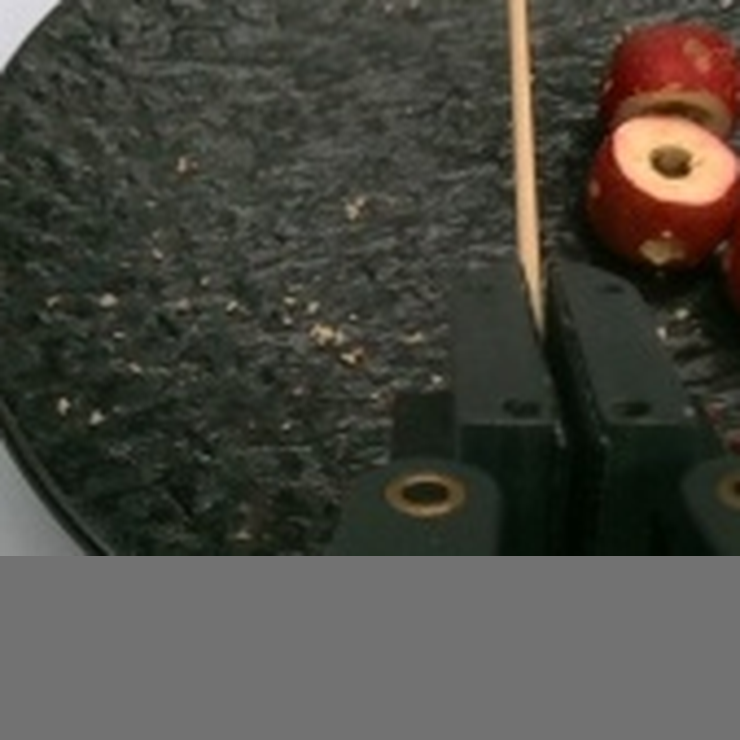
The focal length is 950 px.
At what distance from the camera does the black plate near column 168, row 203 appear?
181 mm
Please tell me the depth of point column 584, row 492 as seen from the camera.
79 mm
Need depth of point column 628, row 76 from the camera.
190 mm
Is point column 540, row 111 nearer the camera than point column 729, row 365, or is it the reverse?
point column 729, row 365
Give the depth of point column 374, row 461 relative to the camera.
155 mm
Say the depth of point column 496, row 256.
188 mm
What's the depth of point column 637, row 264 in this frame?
188 mm
